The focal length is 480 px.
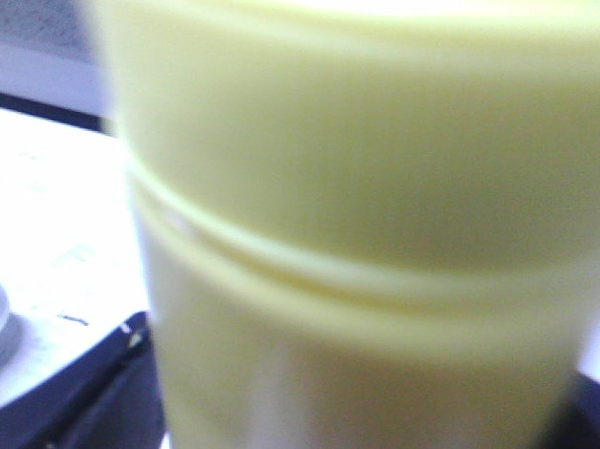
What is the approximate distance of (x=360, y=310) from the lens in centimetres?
8.4

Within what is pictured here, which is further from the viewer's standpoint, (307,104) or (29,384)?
(29,384)

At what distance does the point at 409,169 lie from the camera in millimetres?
110

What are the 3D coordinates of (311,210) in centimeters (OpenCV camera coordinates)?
(0.3, -0.3, 11.1)

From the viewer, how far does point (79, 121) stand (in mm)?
333

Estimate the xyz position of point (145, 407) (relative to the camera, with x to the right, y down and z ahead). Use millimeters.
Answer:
(-30, 35, 95)

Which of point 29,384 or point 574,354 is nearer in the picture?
point 574,354

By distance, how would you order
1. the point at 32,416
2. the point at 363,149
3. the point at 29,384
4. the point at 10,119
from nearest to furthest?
the point at 32,416 → the point at 363,149 → the point at 29,384 → the point at 10,119

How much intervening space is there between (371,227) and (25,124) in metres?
0.30

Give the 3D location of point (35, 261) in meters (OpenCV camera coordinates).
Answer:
(-0.126, 0.018, 0.234)

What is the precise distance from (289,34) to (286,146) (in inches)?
1.17

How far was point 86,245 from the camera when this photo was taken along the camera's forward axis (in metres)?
0.24

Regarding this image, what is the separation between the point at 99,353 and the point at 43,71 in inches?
11.11

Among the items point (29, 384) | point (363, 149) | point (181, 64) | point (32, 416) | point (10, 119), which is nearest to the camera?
point (32, 416)

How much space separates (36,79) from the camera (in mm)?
319

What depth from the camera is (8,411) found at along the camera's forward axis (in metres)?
0.08

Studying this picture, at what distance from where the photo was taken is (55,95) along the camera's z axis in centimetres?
32.3

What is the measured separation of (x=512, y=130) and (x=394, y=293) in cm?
5.4

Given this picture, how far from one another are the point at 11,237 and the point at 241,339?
0.21 m

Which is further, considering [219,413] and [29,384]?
[29,384]

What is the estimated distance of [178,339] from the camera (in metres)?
0.10

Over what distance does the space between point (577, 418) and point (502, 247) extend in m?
0.06

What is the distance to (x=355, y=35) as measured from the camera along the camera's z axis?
11.9cm
